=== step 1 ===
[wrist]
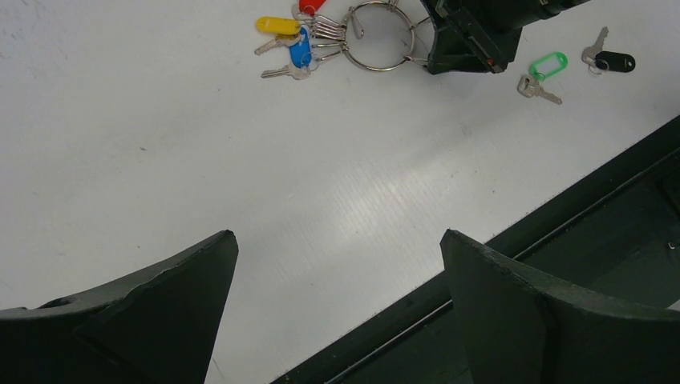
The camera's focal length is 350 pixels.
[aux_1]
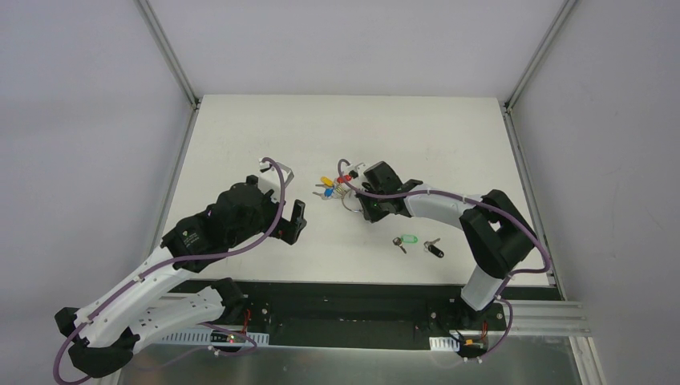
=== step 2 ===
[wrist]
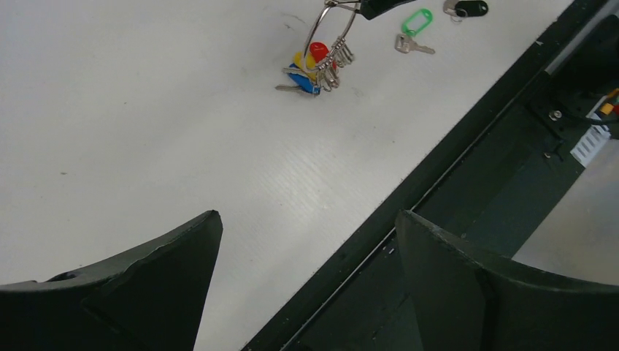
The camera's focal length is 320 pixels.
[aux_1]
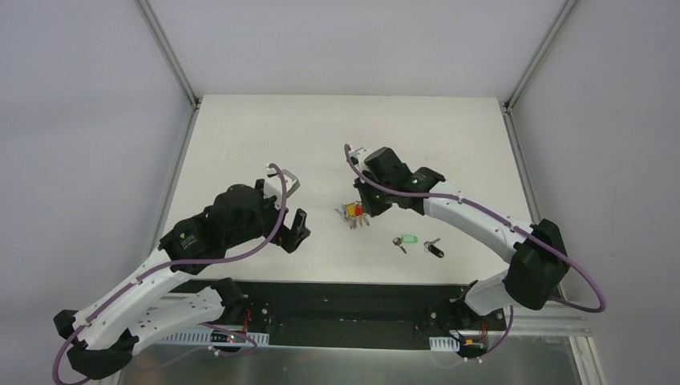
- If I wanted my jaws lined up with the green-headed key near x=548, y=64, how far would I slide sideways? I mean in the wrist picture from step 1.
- 24 centimeters right
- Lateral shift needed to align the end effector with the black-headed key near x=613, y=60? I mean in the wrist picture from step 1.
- 31 centimeters right
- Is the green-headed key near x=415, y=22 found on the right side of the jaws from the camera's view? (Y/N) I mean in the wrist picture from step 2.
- Y
